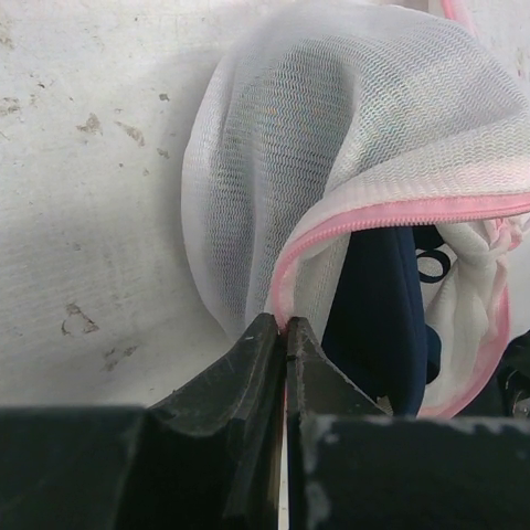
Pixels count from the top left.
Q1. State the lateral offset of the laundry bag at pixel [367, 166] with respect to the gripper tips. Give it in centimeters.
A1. 2.4 to the right

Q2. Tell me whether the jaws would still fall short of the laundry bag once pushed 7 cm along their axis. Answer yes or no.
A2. No.

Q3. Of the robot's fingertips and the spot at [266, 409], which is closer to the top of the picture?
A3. The robot's fingertips.

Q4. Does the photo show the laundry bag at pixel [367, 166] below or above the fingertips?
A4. Above.

